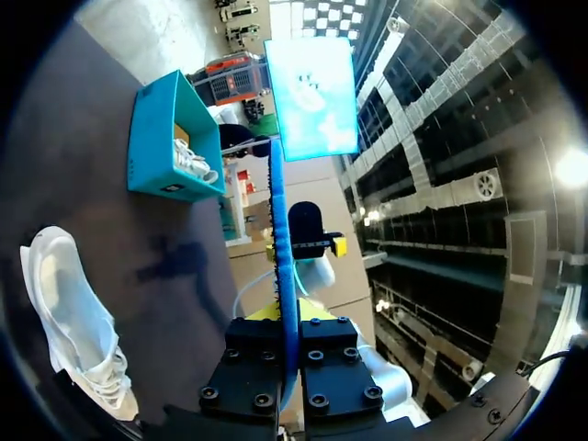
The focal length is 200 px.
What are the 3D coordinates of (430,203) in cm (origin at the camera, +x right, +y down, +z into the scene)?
(387.1, -60.7, 441.4)

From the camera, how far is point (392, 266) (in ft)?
21.71

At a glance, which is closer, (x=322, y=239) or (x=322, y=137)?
(x=322, y=239)

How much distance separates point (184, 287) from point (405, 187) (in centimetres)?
647.8

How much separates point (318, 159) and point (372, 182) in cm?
552.9

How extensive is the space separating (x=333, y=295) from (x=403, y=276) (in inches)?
211.06

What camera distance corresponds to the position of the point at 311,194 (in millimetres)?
2455

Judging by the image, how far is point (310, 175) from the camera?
99.29 inches

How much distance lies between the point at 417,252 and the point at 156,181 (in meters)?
6.86

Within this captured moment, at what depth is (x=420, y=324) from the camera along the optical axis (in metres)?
4.93

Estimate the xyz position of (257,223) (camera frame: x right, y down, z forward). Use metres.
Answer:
(-0.319, -0.014, 1.792)

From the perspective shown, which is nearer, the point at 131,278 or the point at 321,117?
the point at 131,278

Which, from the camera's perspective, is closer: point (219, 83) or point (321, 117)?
point (321, 117)

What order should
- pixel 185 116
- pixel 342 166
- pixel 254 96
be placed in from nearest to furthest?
1. pixel 185 116
2. pixel 254 96
3. pixel 342 166

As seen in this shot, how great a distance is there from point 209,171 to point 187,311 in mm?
432

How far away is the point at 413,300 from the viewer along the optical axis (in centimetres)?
545.1

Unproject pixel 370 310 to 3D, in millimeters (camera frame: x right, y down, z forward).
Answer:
(942, 1016, 2034)

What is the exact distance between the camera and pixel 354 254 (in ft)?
7.26

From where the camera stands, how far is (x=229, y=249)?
226.7 cm

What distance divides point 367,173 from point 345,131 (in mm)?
6489

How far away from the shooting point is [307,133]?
1.41 m

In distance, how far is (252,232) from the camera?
1786 millimetres

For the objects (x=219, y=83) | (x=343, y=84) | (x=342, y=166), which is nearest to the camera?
(x=343, y=84)
